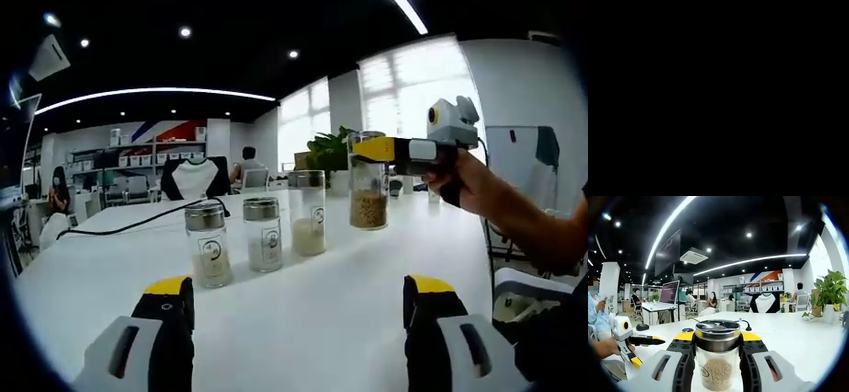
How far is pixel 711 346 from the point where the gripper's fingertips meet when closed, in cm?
5.7

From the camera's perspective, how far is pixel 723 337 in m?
0.07

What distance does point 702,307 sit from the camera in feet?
12.43

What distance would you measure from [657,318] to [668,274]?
3.90 metres

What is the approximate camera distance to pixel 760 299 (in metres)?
1.09

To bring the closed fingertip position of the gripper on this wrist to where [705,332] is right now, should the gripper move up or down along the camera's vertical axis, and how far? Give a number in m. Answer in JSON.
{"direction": "up", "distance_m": 0.019}

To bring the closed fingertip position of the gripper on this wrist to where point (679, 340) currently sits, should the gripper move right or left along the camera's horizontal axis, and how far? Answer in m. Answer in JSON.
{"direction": "left", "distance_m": 0.050}

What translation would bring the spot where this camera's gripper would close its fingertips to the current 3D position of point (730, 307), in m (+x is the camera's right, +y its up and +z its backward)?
(0.588, -0.594, -3.884)

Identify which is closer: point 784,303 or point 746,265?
point 784,303

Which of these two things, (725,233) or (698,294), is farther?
(698,294)

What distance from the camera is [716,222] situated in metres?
1.73

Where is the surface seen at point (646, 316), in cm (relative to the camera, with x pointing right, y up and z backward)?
(-161.7, -50.4, -139.2)

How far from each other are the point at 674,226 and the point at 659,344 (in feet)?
8.87

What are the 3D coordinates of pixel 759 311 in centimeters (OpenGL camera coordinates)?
(53.9, -23.3, -101.9)

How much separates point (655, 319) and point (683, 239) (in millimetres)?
2527

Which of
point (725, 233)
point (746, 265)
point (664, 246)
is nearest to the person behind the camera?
point (664, 246)

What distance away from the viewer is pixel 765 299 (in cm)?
102.1

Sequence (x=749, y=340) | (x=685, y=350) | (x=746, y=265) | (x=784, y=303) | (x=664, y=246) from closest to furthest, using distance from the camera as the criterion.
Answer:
1. (x=685, y=350)
2. (x=749, y=340)
3. (x=664, y=246)
4. (x=784, y=303)
5. (x=746, y=265)

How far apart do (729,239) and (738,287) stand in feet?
6.85

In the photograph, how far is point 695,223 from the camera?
1.70m

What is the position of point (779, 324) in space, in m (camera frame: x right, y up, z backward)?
(0.419, -0.209, -0.453)

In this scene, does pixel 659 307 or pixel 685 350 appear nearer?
pixel 685 350

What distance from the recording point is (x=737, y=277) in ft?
18.25

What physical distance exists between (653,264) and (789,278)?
726.2 cm

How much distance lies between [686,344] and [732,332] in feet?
0.15

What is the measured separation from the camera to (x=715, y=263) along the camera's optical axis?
14.293 feet

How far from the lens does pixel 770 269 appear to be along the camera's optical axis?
429.8 cm
